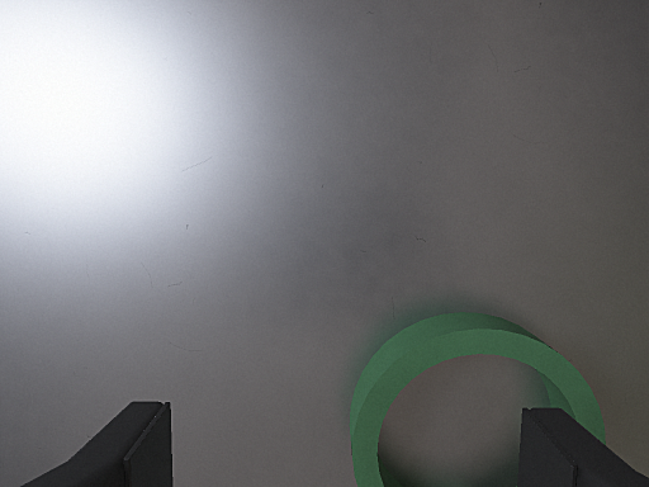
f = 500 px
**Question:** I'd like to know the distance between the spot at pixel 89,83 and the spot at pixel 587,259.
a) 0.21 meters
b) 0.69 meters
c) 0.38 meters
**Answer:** a

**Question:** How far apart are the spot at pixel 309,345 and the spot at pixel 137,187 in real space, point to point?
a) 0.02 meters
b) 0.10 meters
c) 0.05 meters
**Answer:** b

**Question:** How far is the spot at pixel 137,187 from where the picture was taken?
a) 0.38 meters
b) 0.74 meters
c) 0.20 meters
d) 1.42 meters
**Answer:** c

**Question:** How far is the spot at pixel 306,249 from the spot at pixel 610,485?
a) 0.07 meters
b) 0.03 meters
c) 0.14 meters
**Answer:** c

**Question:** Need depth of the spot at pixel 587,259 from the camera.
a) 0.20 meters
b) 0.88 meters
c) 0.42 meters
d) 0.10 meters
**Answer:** a

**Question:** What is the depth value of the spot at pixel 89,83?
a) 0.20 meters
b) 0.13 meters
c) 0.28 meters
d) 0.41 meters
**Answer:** a

